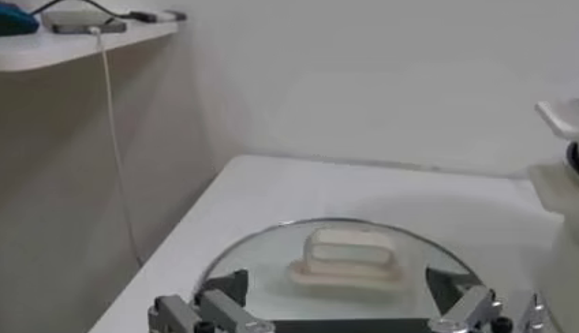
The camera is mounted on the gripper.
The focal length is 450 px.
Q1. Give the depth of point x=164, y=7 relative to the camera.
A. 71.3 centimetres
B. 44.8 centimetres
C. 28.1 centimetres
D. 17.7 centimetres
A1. A. 71.3 centimetres

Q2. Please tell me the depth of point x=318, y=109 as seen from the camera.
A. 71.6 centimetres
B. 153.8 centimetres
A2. A. 71.6 centimetres

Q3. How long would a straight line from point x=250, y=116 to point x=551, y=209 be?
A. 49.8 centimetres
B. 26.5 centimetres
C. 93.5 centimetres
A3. A. 49.8 centimetres

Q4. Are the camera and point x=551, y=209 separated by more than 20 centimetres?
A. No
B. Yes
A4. B. Yes

